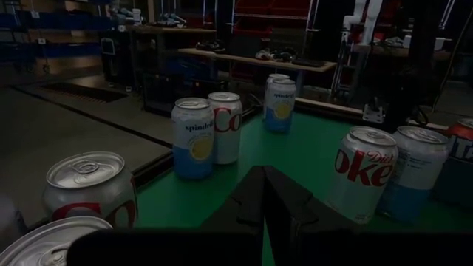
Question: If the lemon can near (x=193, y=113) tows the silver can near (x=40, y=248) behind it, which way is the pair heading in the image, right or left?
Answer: Right.

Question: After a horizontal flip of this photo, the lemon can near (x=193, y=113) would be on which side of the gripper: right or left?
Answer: Right.

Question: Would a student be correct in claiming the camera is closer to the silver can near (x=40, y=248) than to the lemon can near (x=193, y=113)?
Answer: Yes.

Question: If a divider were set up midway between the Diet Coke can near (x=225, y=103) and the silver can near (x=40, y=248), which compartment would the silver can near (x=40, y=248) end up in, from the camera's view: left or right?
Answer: Left.

